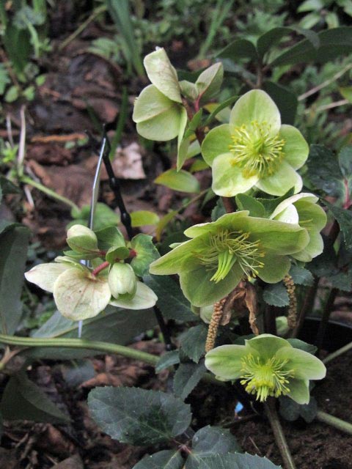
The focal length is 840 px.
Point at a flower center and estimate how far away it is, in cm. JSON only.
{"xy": [231, 254], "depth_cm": 35.1}
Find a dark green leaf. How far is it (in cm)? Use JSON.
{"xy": [92, 330], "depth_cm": 44.9}
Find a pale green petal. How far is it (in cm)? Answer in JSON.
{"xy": [276, 234], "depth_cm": 34.4}
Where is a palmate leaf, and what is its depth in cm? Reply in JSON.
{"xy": [138, 415], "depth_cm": 39.9}
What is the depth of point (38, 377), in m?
0.523
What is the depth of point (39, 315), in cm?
57.4
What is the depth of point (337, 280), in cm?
40.9
